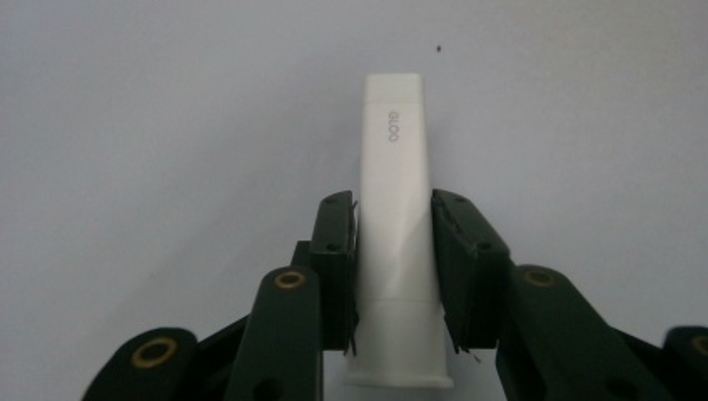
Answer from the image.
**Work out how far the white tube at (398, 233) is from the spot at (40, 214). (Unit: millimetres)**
153

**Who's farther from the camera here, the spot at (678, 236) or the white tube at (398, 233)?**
spot at (678, 236)

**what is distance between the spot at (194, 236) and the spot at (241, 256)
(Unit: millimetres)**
21

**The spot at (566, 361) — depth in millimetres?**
50

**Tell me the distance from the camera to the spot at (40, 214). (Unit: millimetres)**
149

